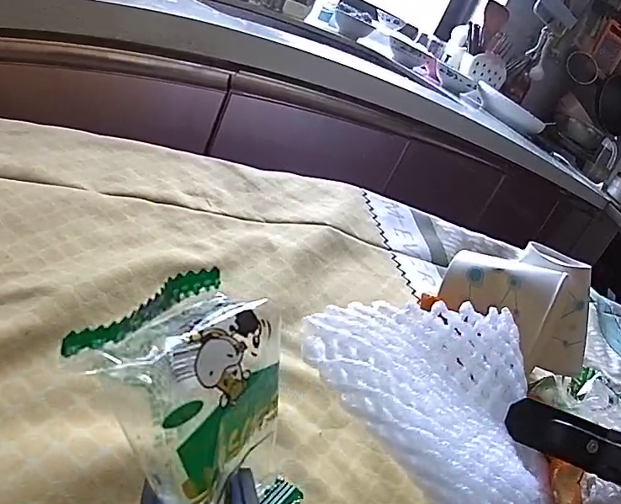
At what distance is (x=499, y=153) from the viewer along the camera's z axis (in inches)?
38.18

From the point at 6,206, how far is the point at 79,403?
0.442 ft

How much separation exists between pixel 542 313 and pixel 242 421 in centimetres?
25.2

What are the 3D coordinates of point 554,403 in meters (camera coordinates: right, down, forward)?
(0.184, 0.099, 0.339)

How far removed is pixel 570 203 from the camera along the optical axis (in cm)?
131.6

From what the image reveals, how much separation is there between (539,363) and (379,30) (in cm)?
114.4

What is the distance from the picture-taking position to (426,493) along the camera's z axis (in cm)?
15.9

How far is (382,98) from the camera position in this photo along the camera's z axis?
28.55 inches

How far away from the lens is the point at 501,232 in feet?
3.850

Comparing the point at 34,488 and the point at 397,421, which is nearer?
the point at 34,488

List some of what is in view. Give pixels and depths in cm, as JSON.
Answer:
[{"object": "wrapper", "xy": [214, 401], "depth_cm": 10.1}]

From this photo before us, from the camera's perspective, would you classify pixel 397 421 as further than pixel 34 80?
No

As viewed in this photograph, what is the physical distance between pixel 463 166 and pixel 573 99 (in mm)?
1272

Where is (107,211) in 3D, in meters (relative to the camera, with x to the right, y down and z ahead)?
(-0.115, -0.026, 0.282)

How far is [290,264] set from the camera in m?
0.313

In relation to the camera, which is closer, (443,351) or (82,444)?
(82,444)

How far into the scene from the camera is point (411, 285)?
38.5 cm

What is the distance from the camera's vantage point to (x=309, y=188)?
42.6 cm
